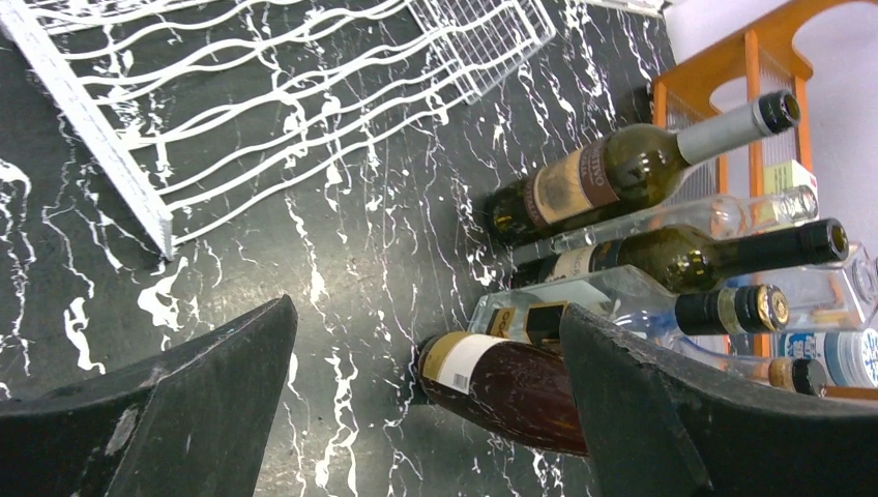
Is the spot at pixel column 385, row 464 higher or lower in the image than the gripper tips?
lower
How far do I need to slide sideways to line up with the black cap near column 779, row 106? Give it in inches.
right by 8.9
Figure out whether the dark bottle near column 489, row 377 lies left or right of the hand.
right
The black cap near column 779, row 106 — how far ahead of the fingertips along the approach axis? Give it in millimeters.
172
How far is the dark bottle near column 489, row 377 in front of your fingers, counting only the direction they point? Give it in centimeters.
6.1
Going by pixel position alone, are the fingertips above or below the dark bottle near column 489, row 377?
above
